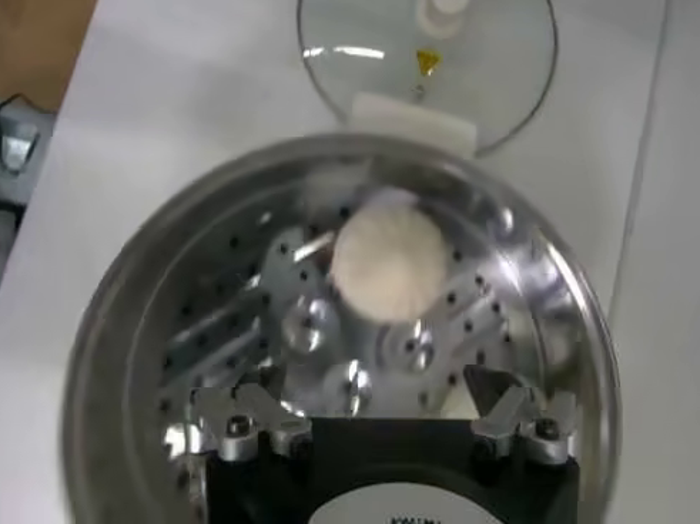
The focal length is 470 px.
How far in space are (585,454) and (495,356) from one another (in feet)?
0.275

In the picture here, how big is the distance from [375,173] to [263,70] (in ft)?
0.852

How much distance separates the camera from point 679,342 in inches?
19.82

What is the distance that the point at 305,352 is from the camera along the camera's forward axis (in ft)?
1.032

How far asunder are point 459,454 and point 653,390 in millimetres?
458

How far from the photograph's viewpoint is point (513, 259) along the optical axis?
0.308 m

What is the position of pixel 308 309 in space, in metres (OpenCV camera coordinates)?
(-0.028, 0.032, 0.317)

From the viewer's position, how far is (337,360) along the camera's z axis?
1.038ft

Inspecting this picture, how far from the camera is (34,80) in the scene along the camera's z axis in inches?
46.63

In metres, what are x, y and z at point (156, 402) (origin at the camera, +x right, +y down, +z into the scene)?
(-0.125, 0.091, 0.301)

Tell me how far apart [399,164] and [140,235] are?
14.8 cm

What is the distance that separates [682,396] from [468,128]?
422mm

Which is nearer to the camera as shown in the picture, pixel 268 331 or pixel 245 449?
pixel 245 449

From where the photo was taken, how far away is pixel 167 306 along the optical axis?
12.00 inches

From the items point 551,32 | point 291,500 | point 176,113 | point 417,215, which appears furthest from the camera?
point 551,32

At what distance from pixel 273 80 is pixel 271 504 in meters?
0.444

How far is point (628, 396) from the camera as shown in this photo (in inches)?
19.33

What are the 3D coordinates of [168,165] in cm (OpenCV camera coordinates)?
(-18.1, -9.6, 46.8)

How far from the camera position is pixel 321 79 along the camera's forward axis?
0.490 metres

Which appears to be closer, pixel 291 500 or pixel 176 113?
pixel 291 500

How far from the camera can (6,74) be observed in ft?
3.870

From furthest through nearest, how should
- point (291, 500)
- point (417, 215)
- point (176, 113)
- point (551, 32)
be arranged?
point (551, 32), point (176, 113), point (417, 215), point (291, 500)

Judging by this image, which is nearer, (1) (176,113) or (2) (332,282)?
(2) (332,282)
